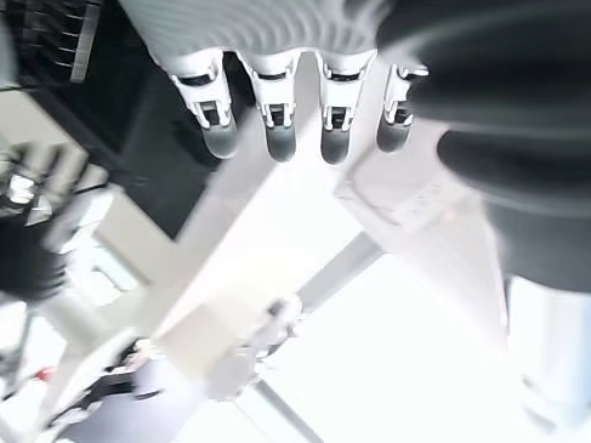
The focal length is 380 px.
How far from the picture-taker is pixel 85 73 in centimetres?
39.3

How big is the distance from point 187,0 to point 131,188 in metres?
0.358

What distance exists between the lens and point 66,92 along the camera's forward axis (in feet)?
1.355

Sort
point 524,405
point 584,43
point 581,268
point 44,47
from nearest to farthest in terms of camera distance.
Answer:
point 584,43
point 581,268
point 524,405
point 44,47

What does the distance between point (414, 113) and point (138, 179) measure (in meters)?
0.371

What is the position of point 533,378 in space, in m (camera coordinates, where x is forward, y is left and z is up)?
(0.092, -0.062, -0.041)

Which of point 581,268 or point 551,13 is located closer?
point 551,13

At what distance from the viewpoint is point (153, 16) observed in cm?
8.7

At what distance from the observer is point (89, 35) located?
1.229ft

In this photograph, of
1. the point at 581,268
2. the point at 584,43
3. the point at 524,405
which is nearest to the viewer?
the point at 584,43

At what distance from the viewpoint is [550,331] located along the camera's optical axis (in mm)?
79

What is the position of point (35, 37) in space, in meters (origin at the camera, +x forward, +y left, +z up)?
(0.399, 0.250, 0.179)

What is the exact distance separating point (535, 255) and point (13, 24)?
1.615 feet

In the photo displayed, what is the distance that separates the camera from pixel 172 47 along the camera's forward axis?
0.100 meters

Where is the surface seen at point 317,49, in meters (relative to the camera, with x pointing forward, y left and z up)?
(0.089, -0.005, 0.040)

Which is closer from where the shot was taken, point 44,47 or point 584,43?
point 584,43

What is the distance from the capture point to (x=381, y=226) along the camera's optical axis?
2.870ft

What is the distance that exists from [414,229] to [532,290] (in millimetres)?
791

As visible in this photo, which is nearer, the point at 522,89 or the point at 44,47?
the point at 522,89

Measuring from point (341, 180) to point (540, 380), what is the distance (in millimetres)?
782

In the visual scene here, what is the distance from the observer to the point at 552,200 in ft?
0.191

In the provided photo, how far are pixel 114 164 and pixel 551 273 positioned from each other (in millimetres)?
417

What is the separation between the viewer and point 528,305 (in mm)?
81
